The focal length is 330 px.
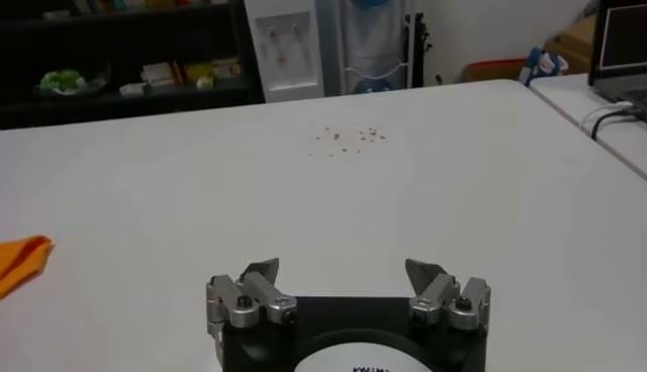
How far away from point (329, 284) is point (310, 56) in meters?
1.434

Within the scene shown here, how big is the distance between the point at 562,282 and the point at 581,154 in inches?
8.56

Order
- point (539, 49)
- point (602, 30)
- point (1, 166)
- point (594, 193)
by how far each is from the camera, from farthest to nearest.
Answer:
point (539, 49), point (1, 166), point (602, 30), point (594, 193)

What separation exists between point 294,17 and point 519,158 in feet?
4.242

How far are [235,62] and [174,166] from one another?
1.477 metres

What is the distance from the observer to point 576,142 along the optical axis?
1.413ft

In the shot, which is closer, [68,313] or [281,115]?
[68,313]

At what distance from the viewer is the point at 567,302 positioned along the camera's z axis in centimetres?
26.2

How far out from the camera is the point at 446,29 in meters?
1.826

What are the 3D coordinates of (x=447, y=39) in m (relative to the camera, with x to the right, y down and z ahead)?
(0.676, -0.831, 1.855)

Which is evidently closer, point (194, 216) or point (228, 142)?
point (194, 216)

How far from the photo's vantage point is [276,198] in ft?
1.326

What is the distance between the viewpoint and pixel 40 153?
0.568m

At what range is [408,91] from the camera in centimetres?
61.1

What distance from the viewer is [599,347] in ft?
0.766

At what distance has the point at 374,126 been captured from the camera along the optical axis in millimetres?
520

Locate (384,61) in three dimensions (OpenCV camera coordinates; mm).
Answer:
(333, -732, 1918)

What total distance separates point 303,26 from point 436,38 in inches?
32.48

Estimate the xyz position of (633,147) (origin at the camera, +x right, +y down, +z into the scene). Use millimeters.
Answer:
(378, -50, 406)

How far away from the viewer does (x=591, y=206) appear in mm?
340

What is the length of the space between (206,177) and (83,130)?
0.353 m

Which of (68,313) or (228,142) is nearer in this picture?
(68,313)

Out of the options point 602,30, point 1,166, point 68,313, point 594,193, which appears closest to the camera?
point 68,313
